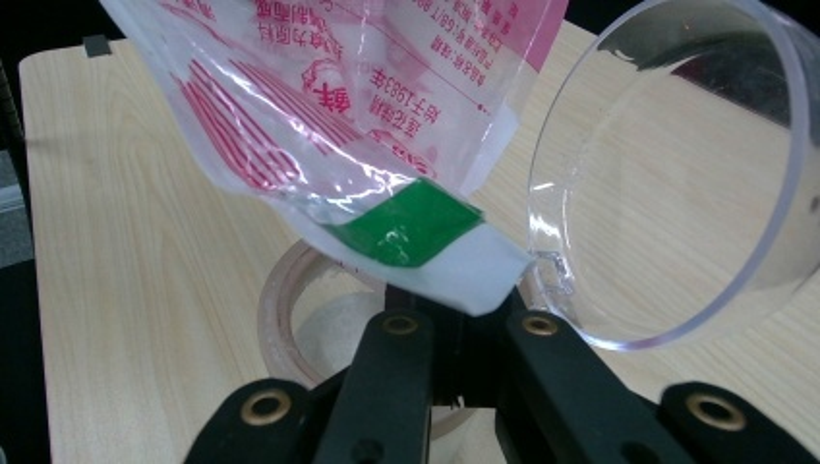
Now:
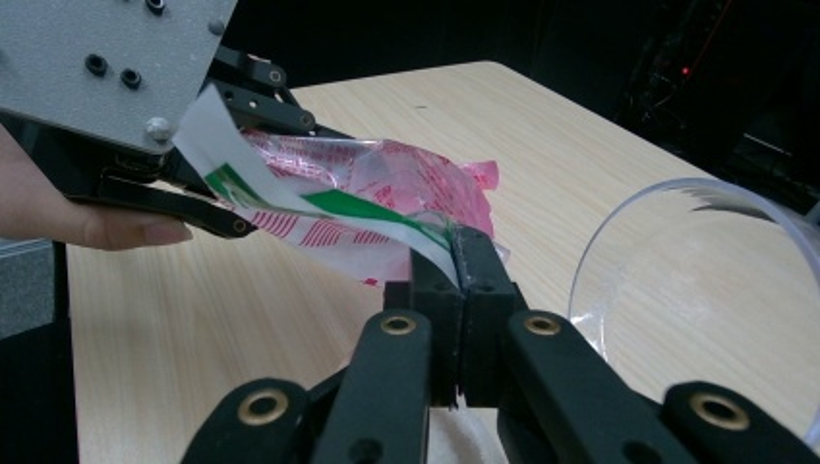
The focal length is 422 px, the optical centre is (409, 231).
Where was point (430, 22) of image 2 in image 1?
out of view
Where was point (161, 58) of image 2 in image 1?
out of view
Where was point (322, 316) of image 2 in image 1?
[294, 237]
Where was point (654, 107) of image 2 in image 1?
hidden
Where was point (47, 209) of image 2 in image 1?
out of view
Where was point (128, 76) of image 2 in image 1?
out of view
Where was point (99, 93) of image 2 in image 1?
out of view
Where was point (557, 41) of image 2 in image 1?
out of view
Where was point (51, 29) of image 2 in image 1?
out of view
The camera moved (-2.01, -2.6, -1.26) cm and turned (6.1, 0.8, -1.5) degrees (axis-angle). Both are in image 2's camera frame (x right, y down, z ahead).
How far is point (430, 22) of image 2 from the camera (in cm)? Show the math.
In image 1: out of view, so can't triangulate
Depth by eye ≈ 151.4 cm
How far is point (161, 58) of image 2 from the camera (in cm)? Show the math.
In image 1: out of view, so can't triangulate
Depth by eye ≈ 10.4 cm
